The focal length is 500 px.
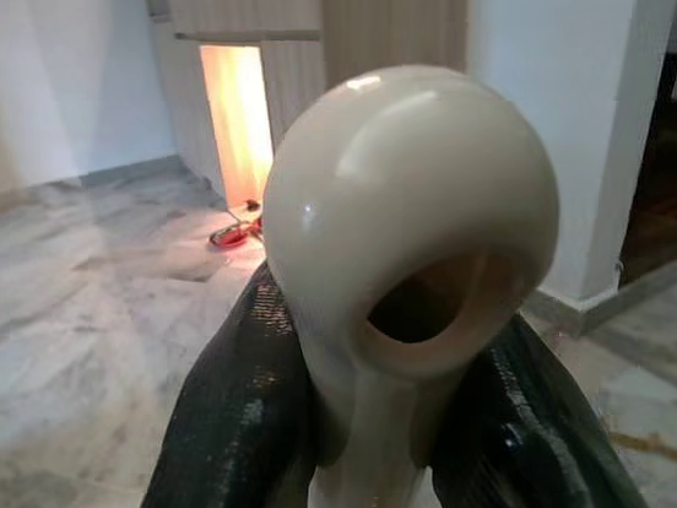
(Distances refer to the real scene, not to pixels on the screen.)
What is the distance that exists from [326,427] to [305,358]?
0.013m

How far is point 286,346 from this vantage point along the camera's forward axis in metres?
0.063

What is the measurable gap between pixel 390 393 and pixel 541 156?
33 millimetres

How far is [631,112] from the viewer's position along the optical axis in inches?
41.09

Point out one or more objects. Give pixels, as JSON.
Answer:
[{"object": "cream dustpan handle", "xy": [405, 263]}]

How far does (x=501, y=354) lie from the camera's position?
0.067 meters

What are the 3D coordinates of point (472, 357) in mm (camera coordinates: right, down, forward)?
(16, 12, 61)

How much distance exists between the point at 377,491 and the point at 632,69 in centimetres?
115.8

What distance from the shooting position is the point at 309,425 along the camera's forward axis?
0.065 m

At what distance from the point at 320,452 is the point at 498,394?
27mm

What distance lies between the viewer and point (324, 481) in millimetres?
81

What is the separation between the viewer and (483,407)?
0.213 ft

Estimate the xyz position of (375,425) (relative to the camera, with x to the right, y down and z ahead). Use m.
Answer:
(0.005, 0.022, 0.065)

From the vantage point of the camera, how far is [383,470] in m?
0.074

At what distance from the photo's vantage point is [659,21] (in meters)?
0.975
